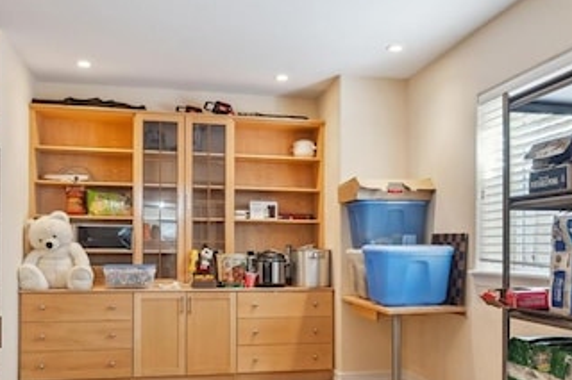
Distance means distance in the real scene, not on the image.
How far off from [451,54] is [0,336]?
11.1 ft

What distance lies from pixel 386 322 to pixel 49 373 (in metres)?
2.51

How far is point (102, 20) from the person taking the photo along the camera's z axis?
319 centimetres

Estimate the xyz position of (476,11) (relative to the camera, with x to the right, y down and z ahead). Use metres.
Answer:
(1.07, -0.99, 3.10)

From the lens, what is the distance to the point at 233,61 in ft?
12.8

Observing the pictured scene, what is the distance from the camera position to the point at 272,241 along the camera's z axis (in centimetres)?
473

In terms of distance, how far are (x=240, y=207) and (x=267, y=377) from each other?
4.82ft

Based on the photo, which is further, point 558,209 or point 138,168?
point 138,168

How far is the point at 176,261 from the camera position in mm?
4399

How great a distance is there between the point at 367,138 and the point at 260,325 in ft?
5.51

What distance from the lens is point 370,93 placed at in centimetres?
425

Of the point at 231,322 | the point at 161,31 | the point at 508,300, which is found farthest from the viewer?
the point at 231,322

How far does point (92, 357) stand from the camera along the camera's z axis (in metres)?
3.69

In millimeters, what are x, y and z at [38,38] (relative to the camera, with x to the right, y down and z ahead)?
(-1600, -967, 3463)

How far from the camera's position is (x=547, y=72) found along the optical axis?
277 centimetres

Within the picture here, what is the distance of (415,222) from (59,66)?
289 cm

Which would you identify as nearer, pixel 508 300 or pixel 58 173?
pixel 508 300

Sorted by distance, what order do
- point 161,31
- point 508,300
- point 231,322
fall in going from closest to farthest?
point 508,300
point 161,31
point 231,322

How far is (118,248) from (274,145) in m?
1.64

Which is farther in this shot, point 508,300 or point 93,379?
point 93,379

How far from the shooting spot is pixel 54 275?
3789 millimetres

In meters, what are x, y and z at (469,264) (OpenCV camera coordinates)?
(1.15, 0.48, 3.35)

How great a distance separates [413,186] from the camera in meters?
3.78
